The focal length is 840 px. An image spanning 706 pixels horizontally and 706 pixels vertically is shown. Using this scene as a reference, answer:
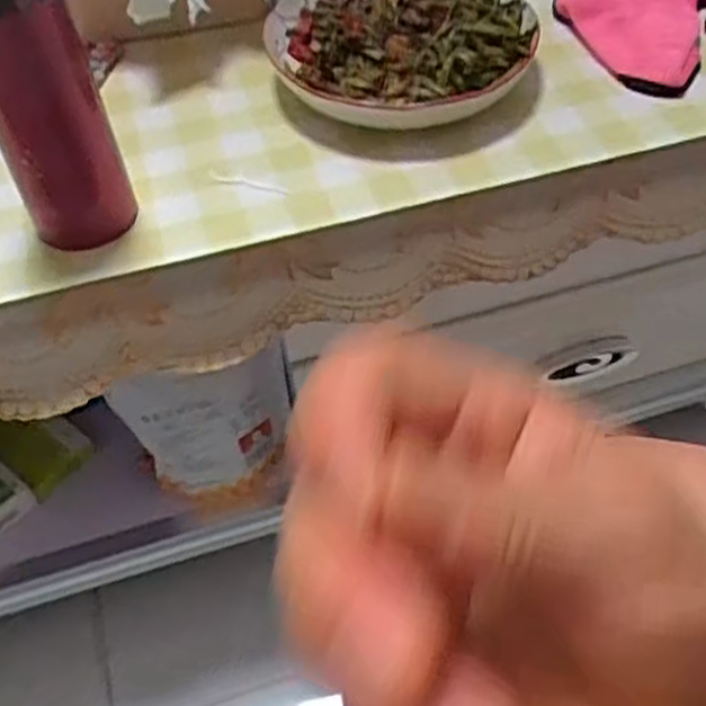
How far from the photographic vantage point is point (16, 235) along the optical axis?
55.8 centimetres

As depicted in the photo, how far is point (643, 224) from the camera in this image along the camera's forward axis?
683 mm

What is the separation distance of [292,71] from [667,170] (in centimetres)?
30.3

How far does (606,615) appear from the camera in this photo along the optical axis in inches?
6.12

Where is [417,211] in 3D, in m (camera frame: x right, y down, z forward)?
(0.046, -0.101, 0.595)

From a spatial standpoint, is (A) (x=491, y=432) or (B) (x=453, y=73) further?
(B) (x=453, y=73)

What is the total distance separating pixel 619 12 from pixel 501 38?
0.599 feet

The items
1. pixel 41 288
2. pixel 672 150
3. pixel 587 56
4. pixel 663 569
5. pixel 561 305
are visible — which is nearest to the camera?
pixel 663 569

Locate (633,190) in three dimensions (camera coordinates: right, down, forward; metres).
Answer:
(0.221, -0.128, 0.651)

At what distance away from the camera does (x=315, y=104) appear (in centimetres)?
62.7

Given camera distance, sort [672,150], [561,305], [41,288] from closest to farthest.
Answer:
1. [41,288]
2. [672,150]
3. [561,305]

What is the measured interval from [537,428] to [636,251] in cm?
60.9

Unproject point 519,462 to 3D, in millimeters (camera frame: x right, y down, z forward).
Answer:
(34, 22, 170)

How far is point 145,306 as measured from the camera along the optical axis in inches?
22.46

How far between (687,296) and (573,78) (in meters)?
0.277

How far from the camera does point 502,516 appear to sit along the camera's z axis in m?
0.154

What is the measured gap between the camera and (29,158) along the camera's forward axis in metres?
0.516

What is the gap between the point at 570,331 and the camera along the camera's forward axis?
2.692 feet

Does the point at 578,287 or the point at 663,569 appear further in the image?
the point at 578,287

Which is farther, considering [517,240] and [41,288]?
[517,240]

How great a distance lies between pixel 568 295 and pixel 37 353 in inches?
18.08

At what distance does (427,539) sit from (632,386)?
33.43 inches

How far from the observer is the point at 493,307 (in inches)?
29.89
